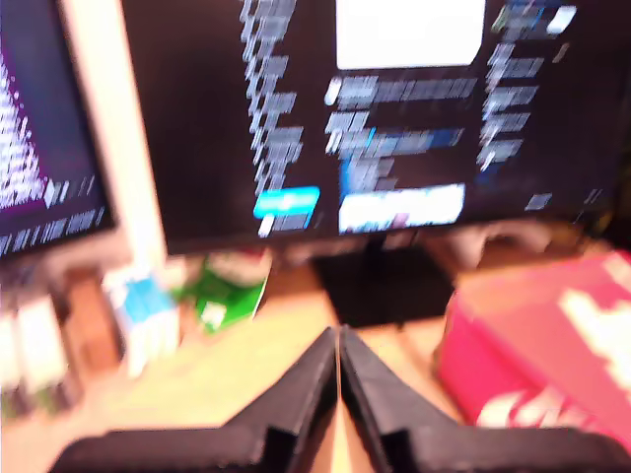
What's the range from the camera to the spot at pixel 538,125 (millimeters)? 510
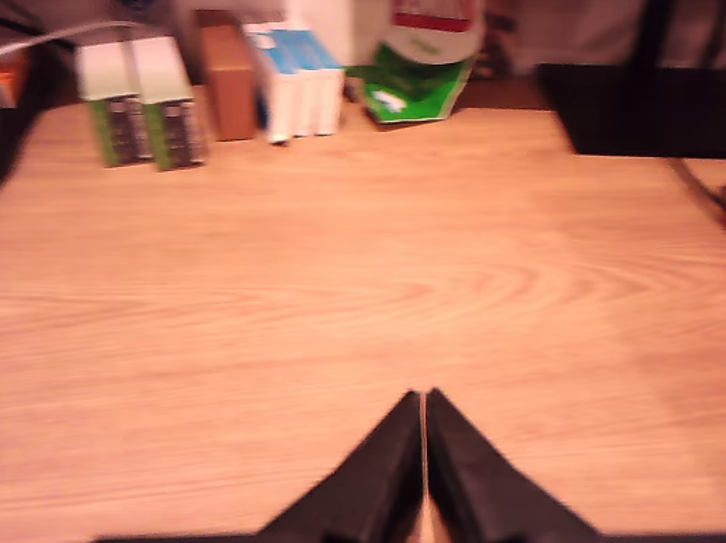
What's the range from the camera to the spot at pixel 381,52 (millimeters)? 555
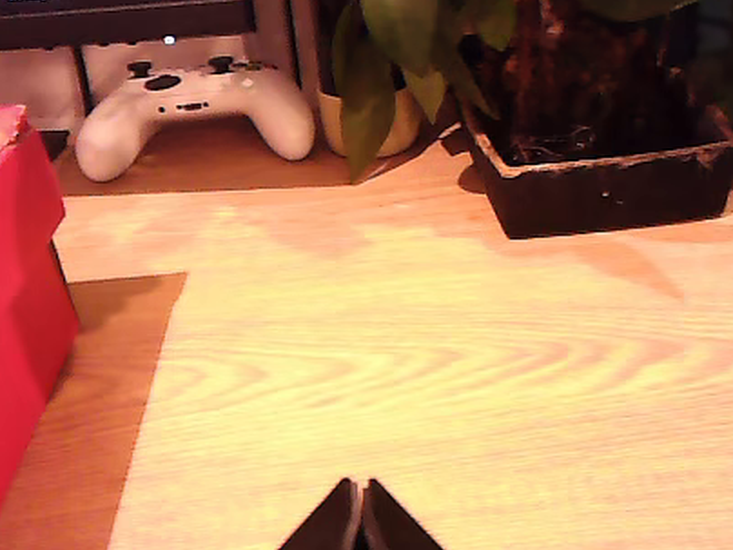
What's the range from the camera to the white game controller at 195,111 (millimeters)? 557
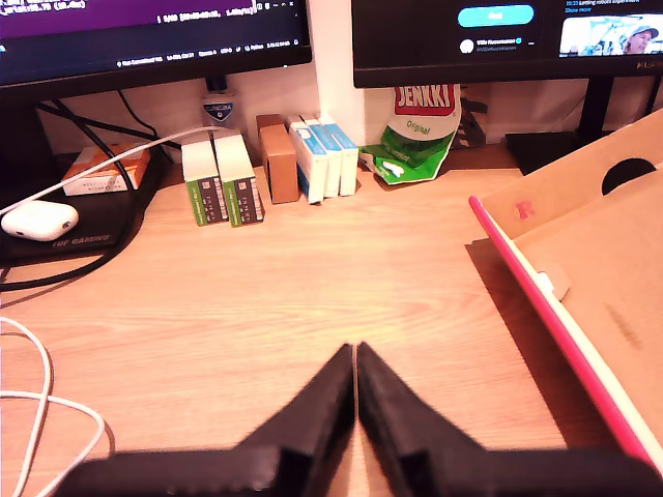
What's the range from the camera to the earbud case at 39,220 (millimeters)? 433
